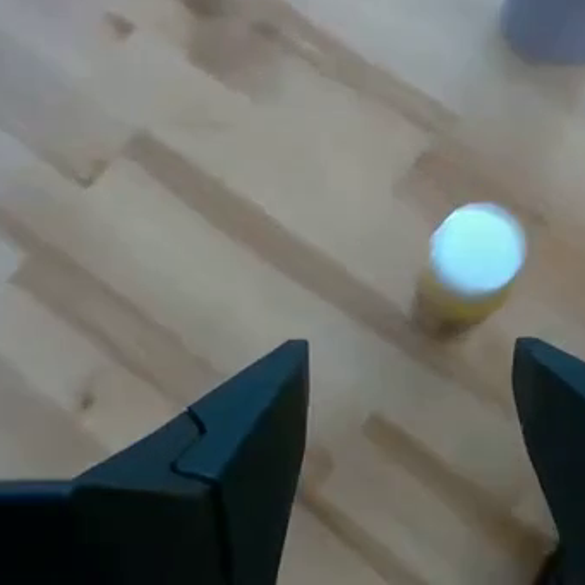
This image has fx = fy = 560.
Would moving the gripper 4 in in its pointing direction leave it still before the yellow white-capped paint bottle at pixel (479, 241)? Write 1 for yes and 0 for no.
0

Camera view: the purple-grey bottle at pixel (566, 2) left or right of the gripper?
right

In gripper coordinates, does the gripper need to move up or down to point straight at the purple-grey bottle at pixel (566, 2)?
up

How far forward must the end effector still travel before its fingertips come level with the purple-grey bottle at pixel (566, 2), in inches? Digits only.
6.9

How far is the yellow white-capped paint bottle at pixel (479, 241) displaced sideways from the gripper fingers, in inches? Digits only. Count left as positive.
-0.9

